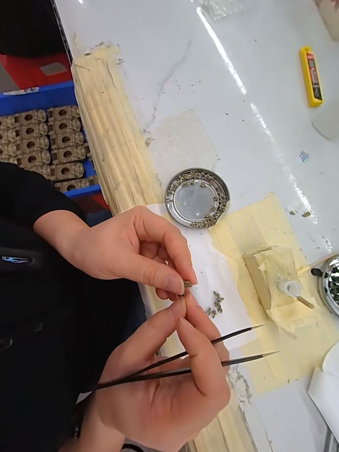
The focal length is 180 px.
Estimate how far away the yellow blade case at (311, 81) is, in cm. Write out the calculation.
Edge pixels: (305, 46), (316, 107)
Physical size ≈ 9.1 cm
Size in pixels = √((316 − 305)² + (107 − 46)²) = 62 px
Distance from the camera = focal length × physical size / size in pixels = 180 × 9.1 / 62 = 26.4 cm
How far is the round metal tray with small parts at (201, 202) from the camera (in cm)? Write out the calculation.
Edge pixels: (164, 198), (230, 198)
Physical size ≈ 8.5 cm
Size in pixels = 230 − 164 = 66 px
Distance from the camera = focal length × physical size / size in pixels = 180 × 8.5 / 66 = 23.2 cm
